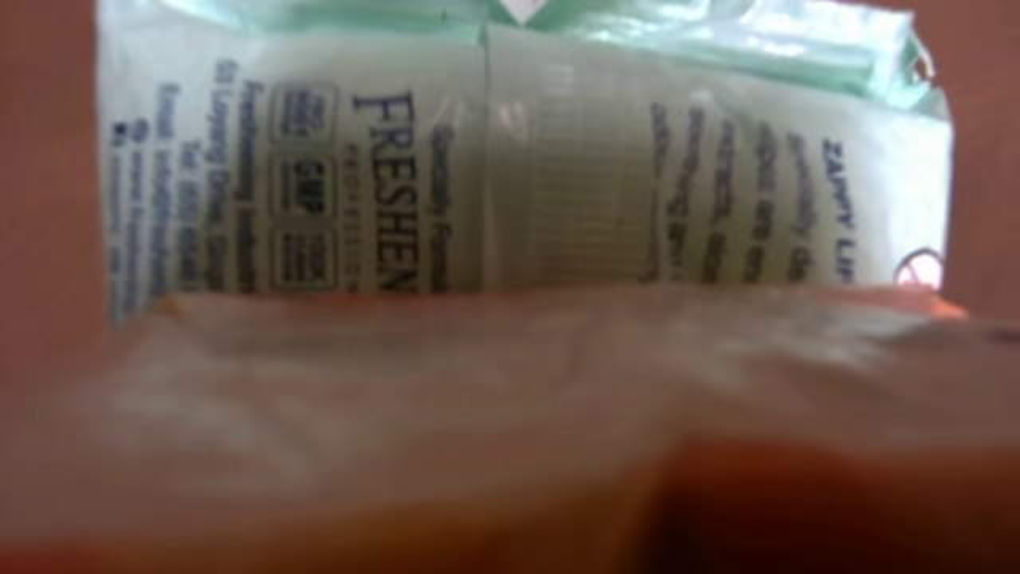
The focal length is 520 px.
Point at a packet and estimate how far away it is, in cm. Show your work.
Location: (292, 109)
Edges: (102, 161), (482, 161)
Size in the image = 482 - 102 = 380 px
Physical size ≈ 6.5 cm
Distance from the camera = focal length · physical size / size in the image = 520 · 6.5 / 380 = 8.9 cm
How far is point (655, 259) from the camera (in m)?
0.100
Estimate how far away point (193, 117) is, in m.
0.087
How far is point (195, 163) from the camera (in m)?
0.086
